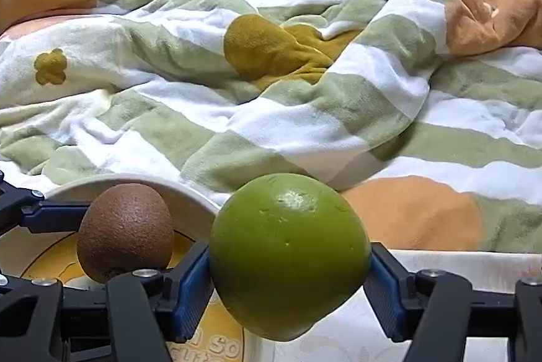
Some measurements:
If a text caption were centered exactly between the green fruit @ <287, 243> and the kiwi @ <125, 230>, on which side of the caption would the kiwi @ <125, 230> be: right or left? left
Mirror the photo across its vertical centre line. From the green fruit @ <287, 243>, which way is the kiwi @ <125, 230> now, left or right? right
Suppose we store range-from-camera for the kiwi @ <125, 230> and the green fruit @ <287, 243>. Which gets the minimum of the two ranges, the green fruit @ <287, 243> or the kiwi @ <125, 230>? the green fruit
